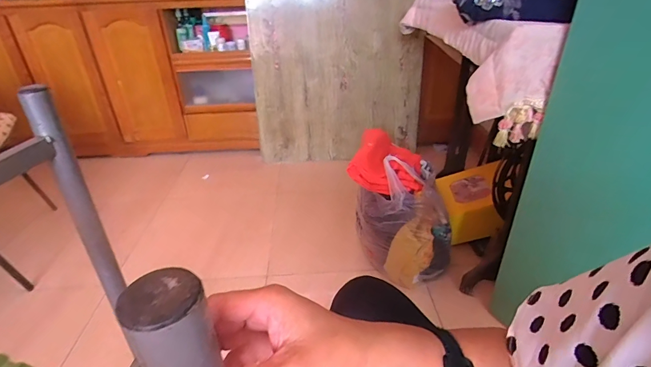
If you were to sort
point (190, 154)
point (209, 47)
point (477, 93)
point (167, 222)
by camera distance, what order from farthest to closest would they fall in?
point (190, 154), point (209, 47), point (167, 222), point (477, 93)

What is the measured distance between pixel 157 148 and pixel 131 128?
167mm

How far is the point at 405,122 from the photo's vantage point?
187.7cm

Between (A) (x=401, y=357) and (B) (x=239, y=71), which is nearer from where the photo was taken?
(A) (x=401, y=357)

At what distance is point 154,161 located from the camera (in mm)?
1970

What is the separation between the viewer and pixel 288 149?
192.2cm

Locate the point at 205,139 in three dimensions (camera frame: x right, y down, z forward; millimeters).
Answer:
(-655, -242, 2001)

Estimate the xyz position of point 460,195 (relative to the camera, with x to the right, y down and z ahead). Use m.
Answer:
(0.486, 0.044, 1.315)

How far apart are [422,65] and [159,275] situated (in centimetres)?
178.2

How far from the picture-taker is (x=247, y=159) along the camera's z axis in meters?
1.92

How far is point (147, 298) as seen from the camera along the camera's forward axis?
0.17 meters

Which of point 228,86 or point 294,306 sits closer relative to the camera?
point 294,306

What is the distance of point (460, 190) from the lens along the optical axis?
4.321 feet

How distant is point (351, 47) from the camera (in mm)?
1715

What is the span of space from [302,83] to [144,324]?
68.36 inches

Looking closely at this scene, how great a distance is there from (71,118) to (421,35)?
1.81 metres

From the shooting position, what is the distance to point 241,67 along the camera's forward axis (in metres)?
1.81

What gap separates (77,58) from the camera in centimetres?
175.7

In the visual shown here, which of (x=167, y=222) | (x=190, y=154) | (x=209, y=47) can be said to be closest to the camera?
(x=167, y=222)

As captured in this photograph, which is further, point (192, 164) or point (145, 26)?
point (192, 164)

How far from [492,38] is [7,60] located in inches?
83.38

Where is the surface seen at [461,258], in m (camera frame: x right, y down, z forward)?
(0.465, 0.256, 1.246)

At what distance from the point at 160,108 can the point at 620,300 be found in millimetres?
2026
